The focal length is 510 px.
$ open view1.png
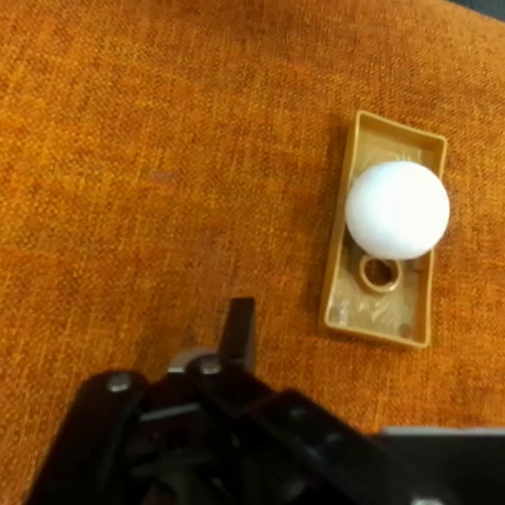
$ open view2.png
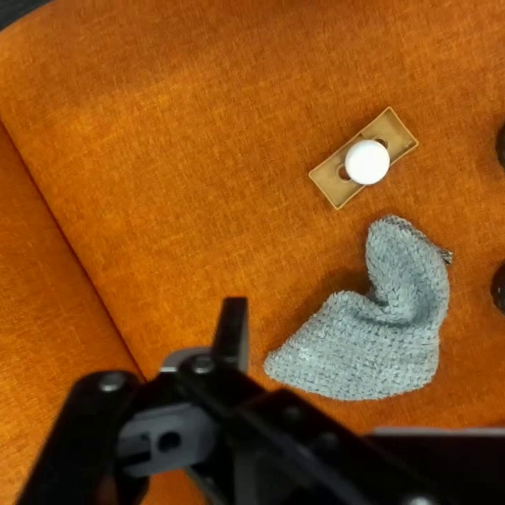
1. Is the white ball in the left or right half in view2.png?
right
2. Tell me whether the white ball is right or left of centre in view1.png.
right
